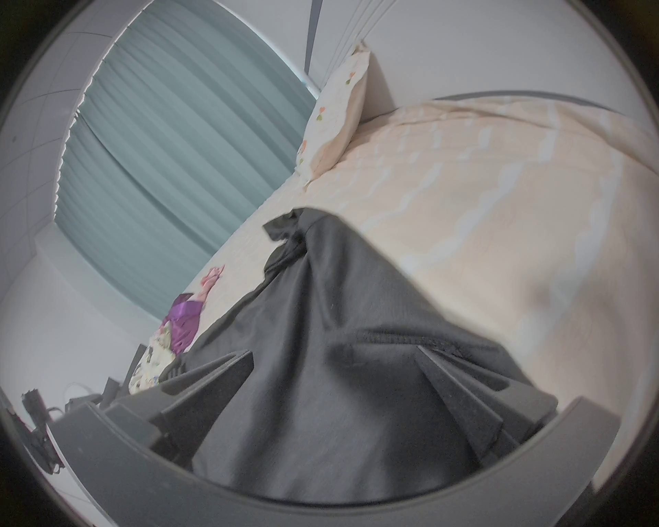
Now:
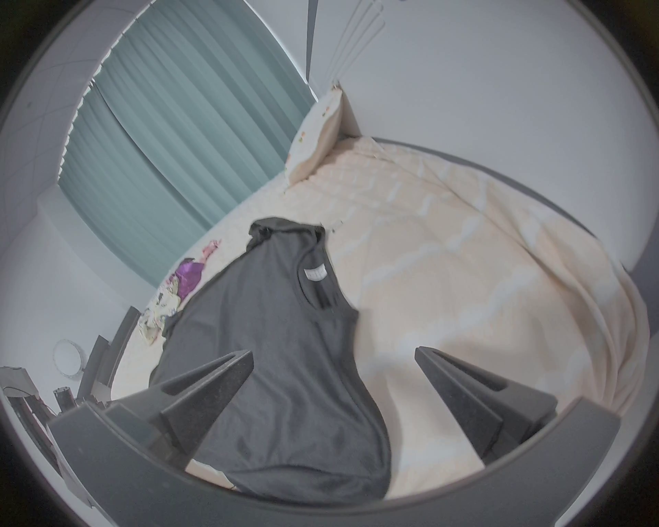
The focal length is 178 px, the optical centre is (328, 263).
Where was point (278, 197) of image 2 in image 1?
[296, 197]
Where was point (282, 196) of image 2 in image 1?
[304, 194]
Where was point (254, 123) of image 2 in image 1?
[251, 132]
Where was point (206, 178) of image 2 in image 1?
[206, 199]
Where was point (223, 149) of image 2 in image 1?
[221, 165]
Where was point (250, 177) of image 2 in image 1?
[253, 193]
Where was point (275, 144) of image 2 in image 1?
[278, 152]
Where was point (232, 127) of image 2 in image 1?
[227, 139]
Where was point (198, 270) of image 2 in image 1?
[196, 312]
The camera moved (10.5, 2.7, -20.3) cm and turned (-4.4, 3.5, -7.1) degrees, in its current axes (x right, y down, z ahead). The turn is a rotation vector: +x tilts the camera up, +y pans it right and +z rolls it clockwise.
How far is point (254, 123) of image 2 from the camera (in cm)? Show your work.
Match in image 1: (251, 132)
Lens distortion: too large to triangulate
Depth by eye ≈ 117.7 cm
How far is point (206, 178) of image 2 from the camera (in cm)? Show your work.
Match in image 1: (206, 199)
Lens distortion: too large to triangulate
Depth by eye ≈ 138.3 cm
